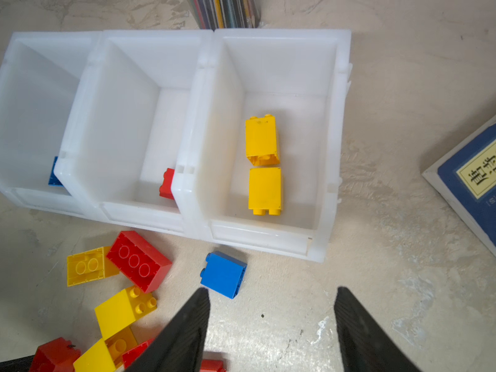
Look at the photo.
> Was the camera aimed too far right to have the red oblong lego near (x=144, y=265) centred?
Yes.
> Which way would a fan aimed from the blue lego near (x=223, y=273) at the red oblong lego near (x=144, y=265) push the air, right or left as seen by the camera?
Left.
